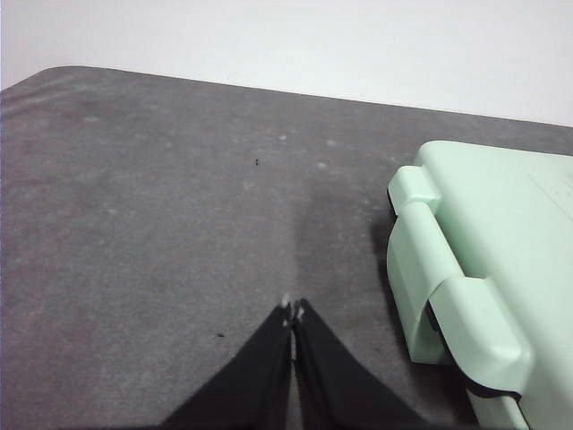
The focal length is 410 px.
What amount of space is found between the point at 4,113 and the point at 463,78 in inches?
26.22

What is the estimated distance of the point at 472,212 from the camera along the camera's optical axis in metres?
0.249

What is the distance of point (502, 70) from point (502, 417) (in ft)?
2.124

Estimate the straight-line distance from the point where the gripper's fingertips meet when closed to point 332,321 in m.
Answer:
0.163

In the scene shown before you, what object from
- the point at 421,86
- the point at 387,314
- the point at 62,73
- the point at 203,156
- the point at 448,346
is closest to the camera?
the point at 448,346

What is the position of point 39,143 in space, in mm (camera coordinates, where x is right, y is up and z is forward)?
(-267, 75, 430)

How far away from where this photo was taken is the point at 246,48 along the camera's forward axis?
652mm

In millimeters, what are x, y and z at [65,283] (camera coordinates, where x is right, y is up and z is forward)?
(-153, -46, 275)

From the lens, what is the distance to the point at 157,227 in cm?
33.7

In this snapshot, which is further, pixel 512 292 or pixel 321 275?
pixel 321 275

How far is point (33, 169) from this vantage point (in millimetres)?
386

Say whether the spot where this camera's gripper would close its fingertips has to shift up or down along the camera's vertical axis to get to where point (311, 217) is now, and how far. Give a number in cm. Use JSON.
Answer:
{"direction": "up", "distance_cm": 2.8}

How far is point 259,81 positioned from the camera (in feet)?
2.237

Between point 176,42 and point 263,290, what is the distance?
507 millimetres

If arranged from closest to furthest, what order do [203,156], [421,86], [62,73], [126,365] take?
1. [126,365]
2. [203,156]
3. [62,73]
4. [421,86]

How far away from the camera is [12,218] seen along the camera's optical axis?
0.325 metres

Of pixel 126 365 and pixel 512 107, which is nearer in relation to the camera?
pixel 126 365

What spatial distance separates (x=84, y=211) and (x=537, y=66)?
27.90 inches

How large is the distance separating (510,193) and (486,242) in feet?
0.217

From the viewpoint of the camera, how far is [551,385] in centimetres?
16.0

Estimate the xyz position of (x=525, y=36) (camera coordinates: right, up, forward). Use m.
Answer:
(0.368, 0.284, 0.645)

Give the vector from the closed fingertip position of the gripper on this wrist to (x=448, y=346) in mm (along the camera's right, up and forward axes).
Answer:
(73, -32, 70)

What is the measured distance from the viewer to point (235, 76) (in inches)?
26.67

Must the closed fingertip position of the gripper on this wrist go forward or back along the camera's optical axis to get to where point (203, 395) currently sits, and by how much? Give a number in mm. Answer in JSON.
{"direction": "back", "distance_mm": 49}

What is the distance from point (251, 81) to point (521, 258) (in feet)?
1.851

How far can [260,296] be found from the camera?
0.949ft

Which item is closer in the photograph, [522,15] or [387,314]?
[387,314]
